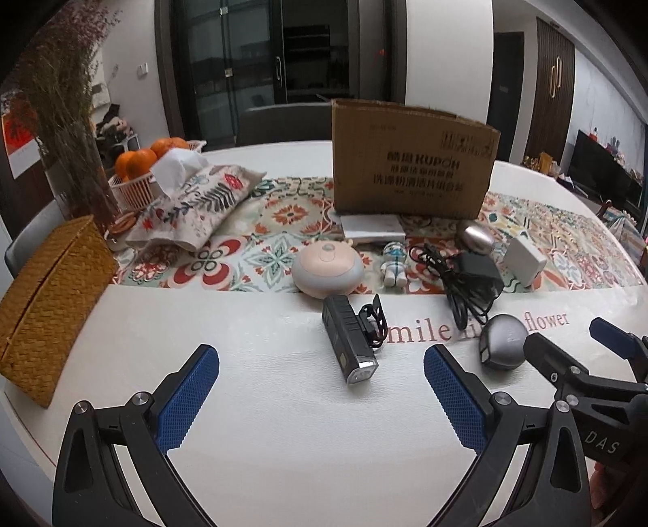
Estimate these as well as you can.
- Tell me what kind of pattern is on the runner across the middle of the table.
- Colourful floral tile pattern
- What distance separates the pink-grey round gadget at <328, 268> from the camera in mm? No need to be exact. Answer in a sentence.
- That's 223 millimetres.
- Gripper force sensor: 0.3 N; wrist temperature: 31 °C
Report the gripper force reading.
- 0.3 N
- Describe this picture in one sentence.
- A black gripper with blue pads reaches over a white dining table holding a cardboard box, a tissue pack, a basket of orange fruit, cables and small gadgets, with a home interior behind.
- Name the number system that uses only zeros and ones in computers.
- Binary
- How far is the grey oval case at <504, 343> from where the picture was taken in mm? No need to be exact. Answer in a sentence.
- Its depth is about 161 millimetres.
- Give me the range from the camera to the black bike light at <350, 339>. Measure in mm. No need to be exact. Answer in a sentence.
- The depth is 175 millimetres.
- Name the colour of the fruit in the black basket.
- The basket is white; the fruit is orange.
